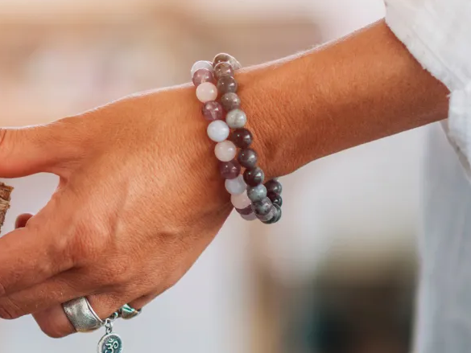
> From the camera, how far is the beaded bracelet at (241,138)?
43.2 centimetres.
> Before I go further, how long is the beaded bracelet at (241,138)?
6.8 centimetres.
